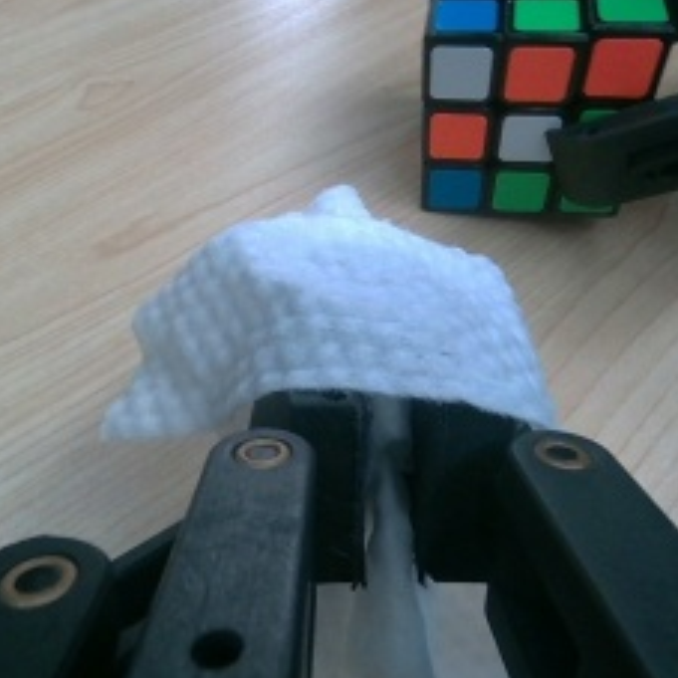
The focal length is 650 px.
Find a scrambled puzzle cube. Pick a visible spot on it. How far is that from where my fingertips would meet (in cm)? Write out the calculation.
Where the fingertips would meet: pixel (369, 375), depth ≈ 11.4 cm
Scrambled puzzle cube: pixel (548, 43), depth ≈ 15.3 cm
Ahead = object depth - fingertip depth = 15.3 - 11.4 = 3.9 cm
Right of the fingertips ≈ 4.6 cm
Down from the fingertips ≈ -7.6 cm
Distance = sqrt(ahead^2 + right^2 + down^2) = sqrt(3.9^2 + 4.6^2 + (-7.6)^2) = 9.7 cm
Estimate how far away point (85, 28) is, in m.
0.23
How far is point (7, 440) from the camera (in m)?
0.14
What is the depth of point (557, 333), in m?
0.18
